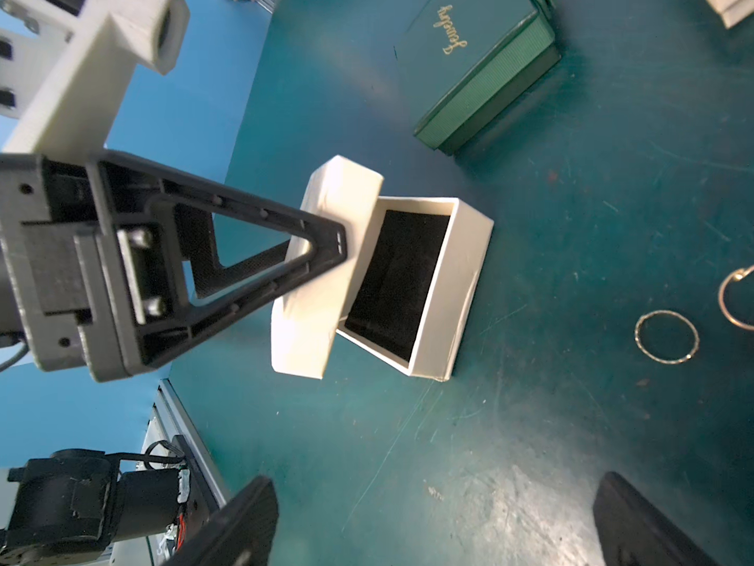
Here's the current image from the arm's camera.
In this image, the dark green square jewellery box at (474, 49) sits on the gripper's right.
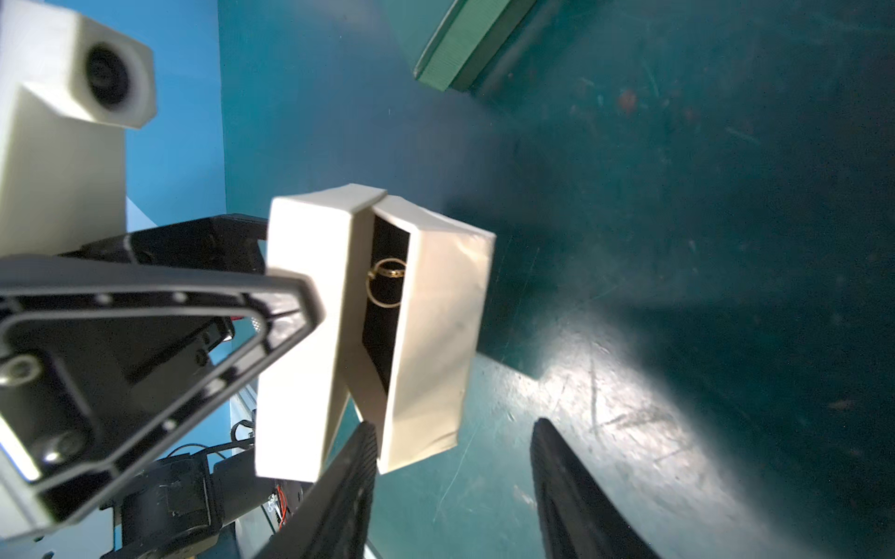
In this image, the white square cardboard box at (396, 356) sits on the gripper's left.
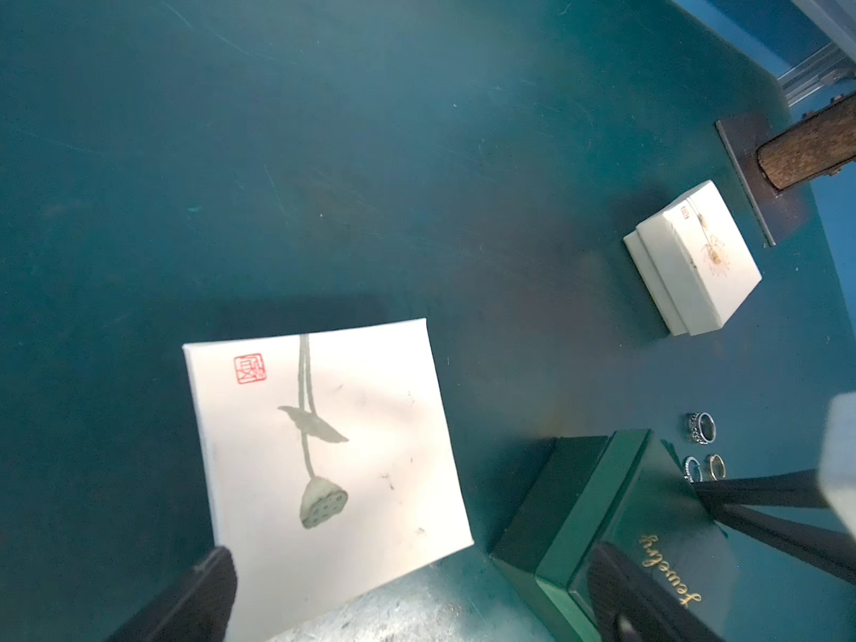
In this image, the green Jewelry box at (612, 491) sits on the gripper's right.
